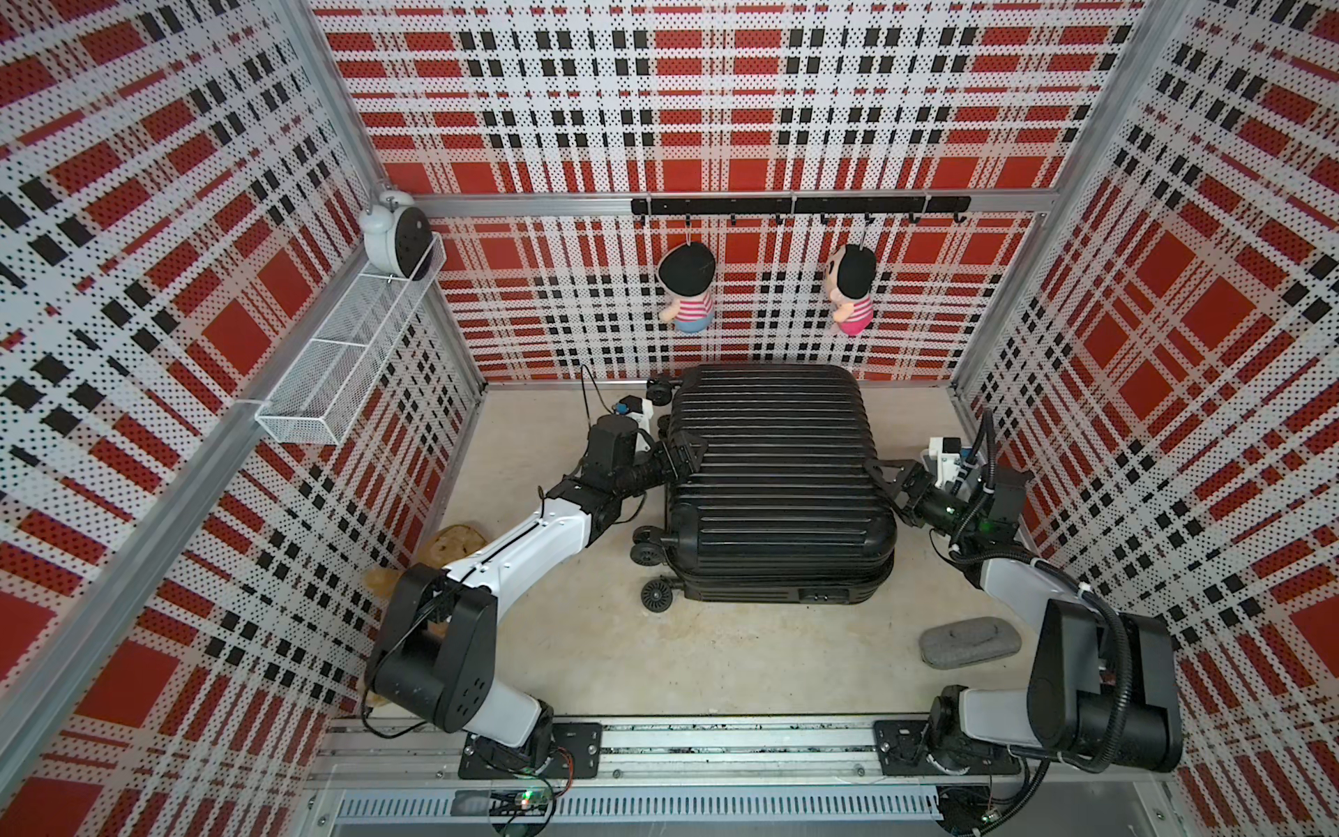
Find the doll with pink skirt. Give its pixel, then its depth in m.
(851, 269), 0.975 m
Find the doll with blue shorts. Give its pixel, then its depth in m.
(686, 270), 0.941 m
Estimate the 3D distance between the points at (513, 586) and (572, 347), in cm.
80.3
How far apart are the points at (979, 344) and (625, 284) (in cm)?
80.5
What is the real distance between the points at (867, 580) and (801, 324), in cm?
61.4
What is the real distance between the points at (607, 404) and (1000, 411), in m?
0.88
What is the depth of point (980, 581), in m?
0.65
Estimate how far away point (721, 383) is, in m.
0.94
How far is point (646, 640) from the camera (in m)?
0.86
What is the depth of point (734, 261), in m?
1.05
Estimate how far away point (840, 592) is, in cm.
81.9
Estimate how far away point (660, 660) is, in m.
0.84
